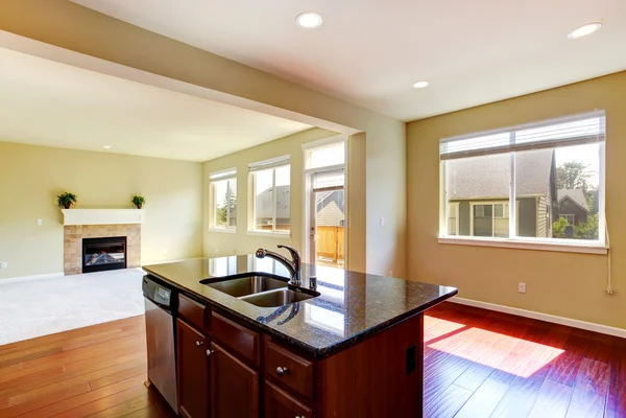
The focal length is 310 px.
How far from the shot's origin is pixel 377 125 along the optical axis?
4348 millimetres

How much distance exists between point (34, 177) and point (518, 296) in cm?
858

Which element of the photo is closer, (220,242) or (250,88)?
(250,88)

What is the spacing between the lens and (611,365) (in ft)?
8.35

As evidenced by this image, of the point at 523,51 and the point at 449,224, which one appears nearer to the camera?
the point at 523,51

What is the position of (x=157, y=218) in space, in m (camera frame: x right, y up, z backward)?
(-3.90, -0.25, -7.75)

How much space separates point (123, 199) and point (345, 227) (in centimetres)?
569

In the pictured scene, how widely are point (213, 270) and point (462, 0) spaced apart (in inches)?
97.4

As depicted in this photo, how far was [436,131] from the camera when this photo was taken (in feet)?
14.8

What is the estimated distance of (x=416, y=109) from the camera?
13.8 feet

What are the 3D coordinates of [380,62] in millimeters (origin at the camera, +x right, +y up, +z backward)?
(630, 1372, -2902)

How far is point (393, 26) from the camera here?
234 centimetres

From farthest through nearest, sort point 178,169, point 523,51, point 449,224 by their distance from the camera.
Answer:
point 178,169, point 449,224, point 523,51

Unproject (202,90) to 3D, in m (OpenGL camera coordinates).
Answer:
(-0.97, 1.05, -2.74)

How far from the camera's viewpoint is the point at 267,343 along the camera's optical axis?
118 cm

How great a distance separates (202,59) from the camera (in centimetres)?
267

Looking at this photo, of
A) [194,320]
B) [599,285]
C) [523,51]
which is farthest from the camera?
[599,285]

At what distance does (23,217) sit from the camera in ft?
20.0

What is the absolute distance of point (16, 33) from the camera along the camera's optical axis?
1.86m

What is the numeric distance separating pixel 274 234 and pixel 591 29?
497cm

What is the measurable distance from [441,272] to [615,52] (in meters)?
2.95

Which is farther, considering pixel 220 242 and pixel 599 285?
pixel 220 242

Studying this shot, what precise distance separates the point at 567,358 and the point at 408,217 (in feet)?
8.34
